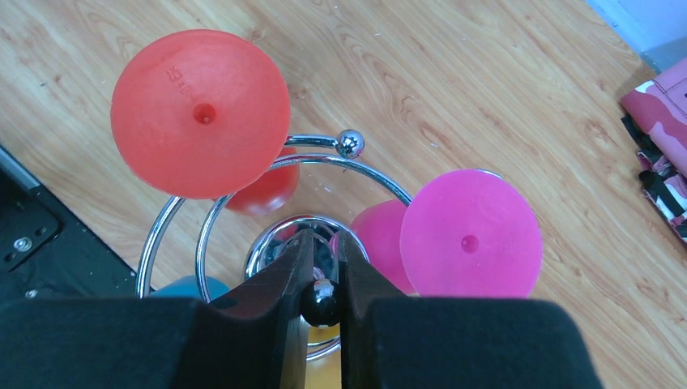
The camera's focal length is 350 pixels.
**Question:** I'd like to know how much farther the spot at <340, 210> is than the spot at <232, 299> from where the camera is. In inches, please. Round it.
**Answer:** 13 inches

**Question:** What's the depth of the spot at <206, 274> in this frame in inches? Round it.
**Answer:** 15 inches

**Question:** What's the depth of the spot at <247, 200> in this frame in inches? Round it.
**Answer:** 9 inches

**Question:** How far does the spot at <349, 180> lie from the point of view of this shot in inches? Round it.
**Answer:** 17 inches

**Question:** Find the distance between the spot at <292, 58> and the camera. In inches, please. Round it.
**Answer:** 17 inches

